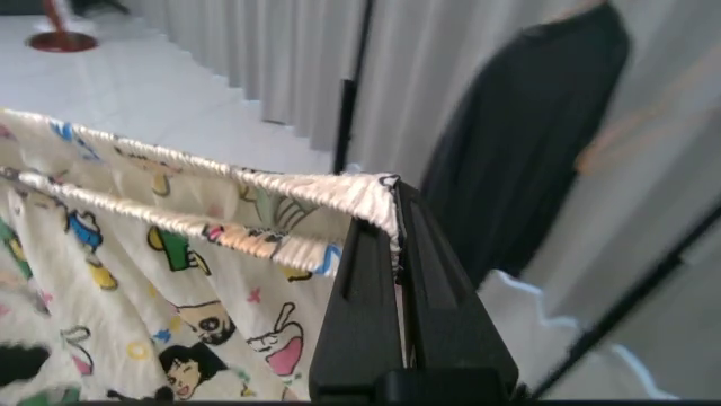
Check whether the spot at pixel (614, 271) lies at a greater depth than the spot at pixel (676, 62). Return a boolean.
True
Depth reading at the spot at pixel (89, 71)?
228 cm
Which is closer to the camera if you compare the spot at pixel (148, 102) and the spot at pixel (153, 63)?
The spot at pixel (148, 102)
